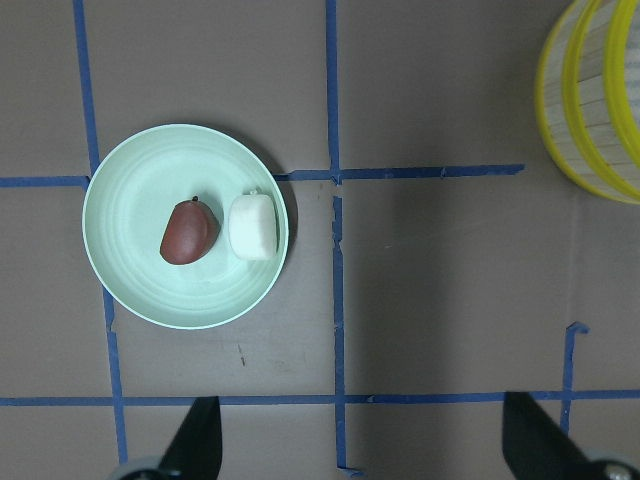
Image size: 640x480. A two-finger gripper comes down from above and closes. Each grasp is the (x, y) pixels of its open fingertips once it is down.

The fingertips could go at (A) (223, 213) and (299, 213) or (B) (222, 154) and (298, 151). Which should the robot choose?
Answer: A

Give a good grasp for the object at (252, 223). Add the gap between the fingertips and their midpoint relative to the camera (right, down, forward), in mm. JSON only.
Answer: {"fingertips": [[223, 226], [299, 217]], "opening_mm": 76, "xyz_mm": [-61, -20, 458]}

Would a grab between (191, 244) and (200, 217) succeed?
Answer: No

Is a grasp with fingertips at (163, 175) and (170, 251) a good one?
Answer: No

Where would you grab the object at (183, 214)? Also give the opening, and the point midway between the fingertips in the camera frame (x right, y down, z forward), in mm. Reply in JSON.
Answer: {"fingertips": [[165, 218], [225, 242]], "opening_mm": 64, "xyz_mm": [-126, -11, 461]}

